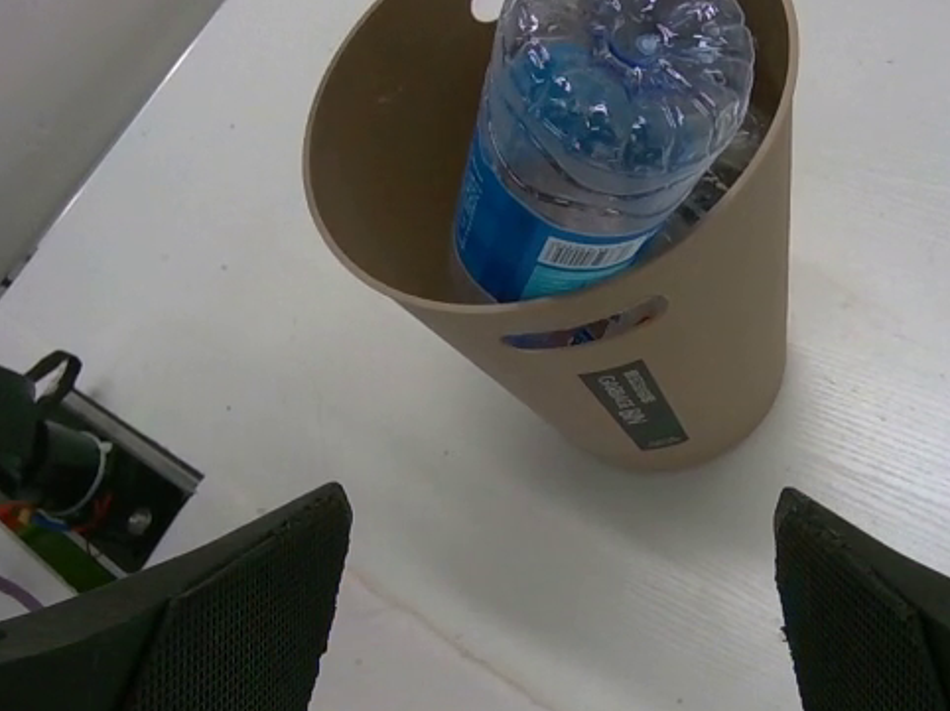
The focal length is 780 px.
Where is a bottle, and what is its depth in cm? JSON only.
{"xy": [619, 79], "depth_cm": 18.1}
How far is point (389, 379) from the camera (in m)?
0.556
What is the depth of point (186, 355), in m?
0.622
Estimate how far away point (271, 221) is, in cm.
64.7
